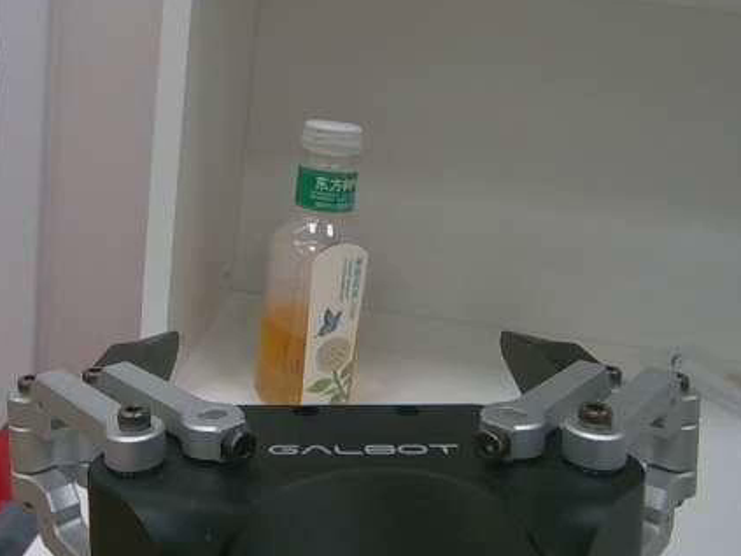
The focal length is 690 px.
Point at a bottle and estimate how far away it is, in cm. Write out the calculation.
Pixel: (316, 263)
Edge pixels: (270, 258), (364, 269)
Apparent size = √((364 − 270)² + (269 − 258)²) = 95 px
Real size ≈ 6.4 cm
Distance = focal length × real size ÷ apparent size = 690 × 6.4 ÷ 95 = 46.5 cm
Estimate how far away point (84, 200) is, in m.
0.725
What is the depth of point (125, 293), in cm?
74.2
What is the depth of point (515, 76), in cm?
63.9
